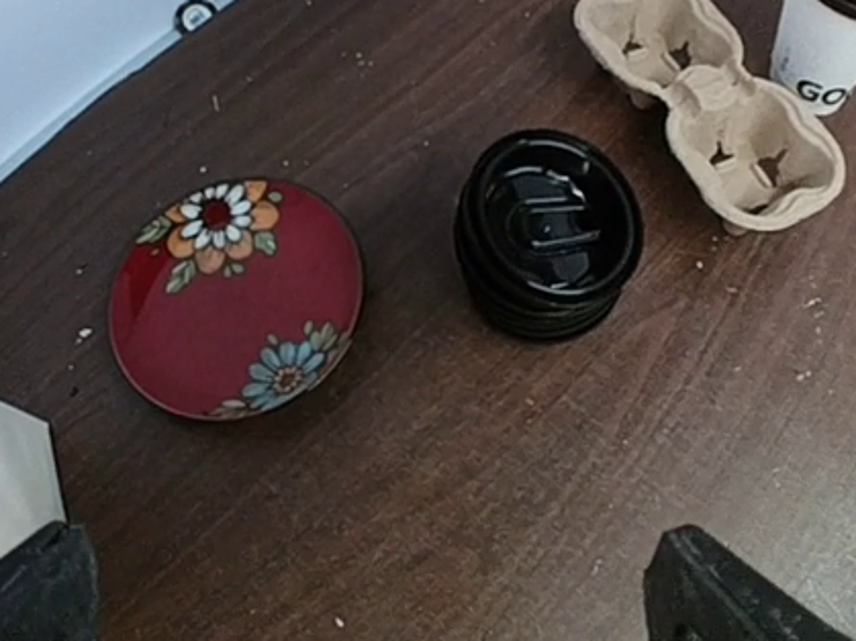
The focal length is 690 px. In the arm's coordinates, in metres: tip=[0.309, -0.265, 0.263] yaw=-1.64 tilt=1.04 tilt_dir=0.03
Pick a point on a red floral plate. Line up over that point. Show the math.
Red floral plate: pixel (240, 284)
Where the gripper would land: (456, 617)
Error right in the image: about -0.120 m
Error up in the image: about 0.189 m
Image right, in the arm's axes = (cos(yaw), sin(yaw)) = (cos(-1.64), sin(-1.64)) = (-0.069, -0.998)
Image up, in the arm's axes = (-sin(yaw), cos(yaw)) = (0.998, -0.069)
Move = error right * image right + error up * image up = -0.120 * (-0.069, -0.998) + 0.189 * (0.998, -0.069) = (0.197, 0.107) m
Target = tip + move = (0.309, -0.265) + (0.197, 0.107) = (0.506, -0.158) m
Distance to move = sqrt(0.197^2 + 0.107^2) = 0.224 m
Lined up to begin with (within 0.02 m)? 0.224 >= 0.02, so no
